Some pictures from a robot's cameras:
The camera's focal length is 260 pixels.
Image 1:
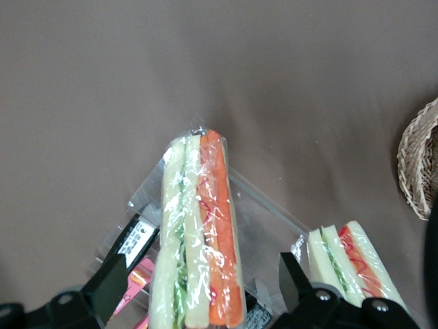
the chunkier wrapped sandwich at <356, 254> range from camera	22 cm
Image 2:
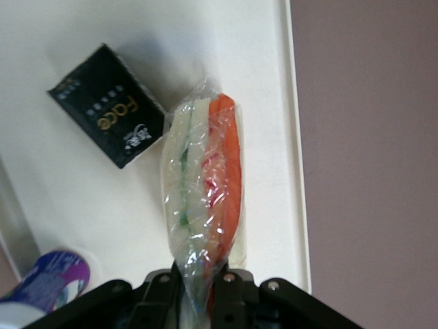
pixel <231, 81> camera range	22 cm
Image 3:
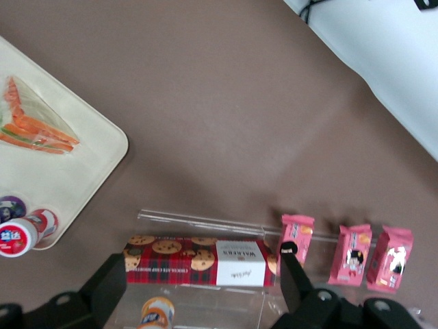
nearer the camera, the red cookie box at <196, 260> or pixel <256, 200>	the red cookie box at <196, 260>
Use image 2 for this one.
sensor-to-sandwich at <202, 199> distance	14 cm
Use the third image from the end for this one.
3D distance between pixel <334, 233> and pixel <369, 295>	5 cm
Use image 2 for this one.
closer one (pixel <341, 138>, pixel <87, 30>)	pixel <87, 30>
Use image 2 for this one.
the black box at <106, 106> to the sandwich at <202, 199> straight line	10 cm
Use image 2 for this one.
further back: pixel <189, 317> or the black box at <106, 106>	the black box at <106, 106>
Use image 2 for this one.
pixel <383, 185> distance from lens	26 cm
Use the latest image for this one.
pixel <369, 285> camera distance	49 cm
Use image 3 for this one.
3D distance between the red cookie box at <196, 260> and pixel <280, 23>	44 cm
